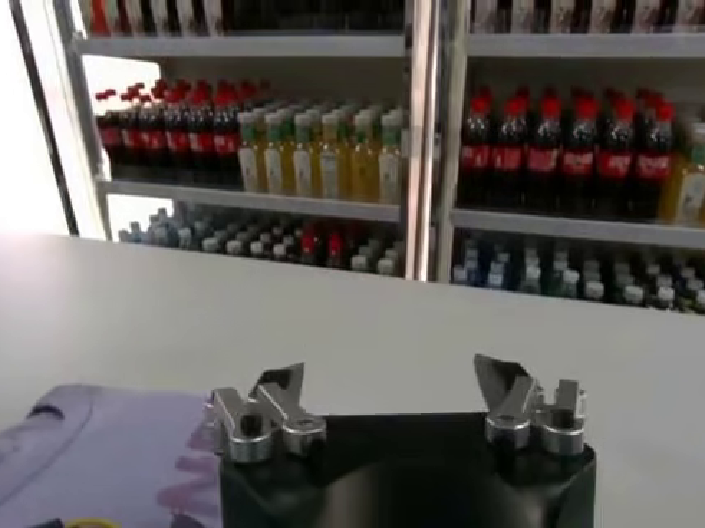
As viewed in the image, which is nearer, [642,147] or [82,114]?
[642,147]

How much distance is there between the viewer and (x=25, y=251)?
70.9 cm

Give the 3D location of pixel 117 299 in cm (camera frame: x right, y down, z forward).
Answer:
(-27.2, 4.1, 56.6)

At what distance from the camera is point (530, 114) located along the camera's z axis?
1011mm

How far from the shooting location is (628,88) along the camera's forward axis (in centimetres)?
115.9

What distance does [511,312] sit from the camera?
1.664ft

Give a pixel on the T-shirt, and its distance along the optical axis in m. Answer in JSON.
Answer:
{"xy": [75, 445], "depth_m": 0.351}

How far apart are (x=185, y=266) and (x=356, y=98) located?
35.40 inches

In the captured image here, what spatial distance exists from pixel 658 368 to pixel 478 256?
32.80 inches

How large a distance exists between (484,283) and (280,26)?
0.774 meters

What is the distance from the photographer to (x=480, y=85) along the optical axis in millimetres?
1249

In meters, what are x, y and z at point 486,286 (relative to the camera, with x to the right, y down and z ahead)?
(0.320, 0.053, 1.120)

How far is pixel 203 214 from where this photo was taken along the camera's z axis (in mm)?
1492

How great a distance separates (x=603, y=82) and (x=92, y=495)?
132.4 cm

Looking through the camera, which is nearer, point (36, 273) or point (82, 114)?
point (36, 273)

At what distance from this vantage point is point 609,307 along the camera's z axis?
0.509m

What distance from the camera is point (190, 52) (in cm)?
115.3

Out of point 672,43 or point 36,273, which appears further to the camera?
point 672,43
